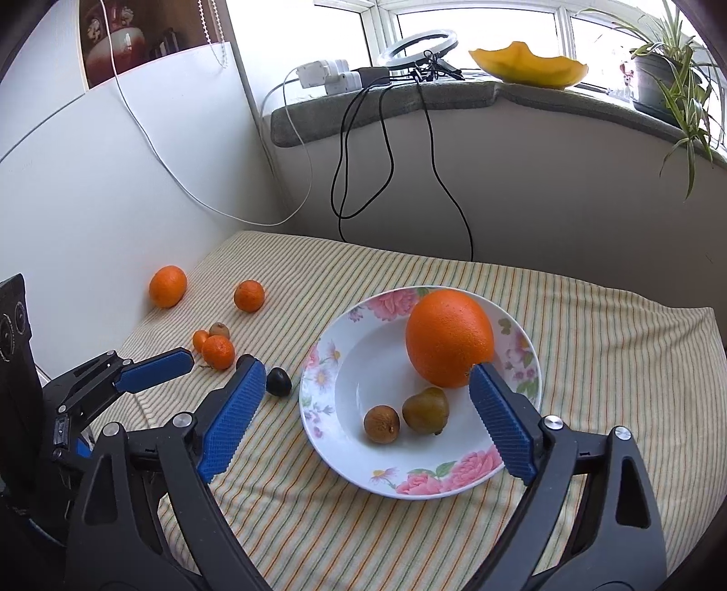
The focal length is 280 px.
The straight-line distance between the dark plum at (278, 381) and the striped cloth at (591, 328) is 295 millimetres.
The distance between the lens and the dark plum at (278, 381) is 224 millimetres.
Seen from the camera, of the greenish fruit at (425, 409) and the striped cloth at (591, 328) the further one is the striped cloth.
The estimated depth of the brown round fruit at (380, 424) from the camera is 169 millimetres.
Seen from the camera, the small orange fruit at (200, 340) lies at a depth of 278 millimetres.
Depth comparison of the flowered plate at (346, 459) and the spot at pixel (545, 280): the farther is the spot at pixel (545, 280).
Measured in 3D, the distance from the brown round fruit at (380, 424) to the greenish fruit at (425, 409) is 31 millimetres.
